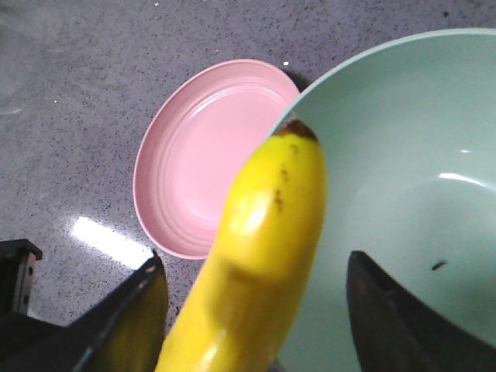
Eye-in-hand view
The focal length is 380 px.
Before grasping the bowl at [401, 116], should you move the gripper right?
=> yep
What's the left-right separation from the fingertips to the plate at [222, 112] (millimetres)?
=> Close to 26 mm left.
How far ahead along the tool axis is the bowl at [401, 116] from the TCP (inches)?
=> Around 5.7 in forward.
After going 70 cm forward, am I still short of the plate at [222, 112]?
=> nope
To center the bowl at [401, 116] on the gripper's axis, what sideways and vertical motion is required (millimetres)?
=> Go 99 mm right and 21 mm up.
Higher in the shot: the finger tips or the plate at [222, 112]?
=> The plate at [222, 112] is higher in the shot.
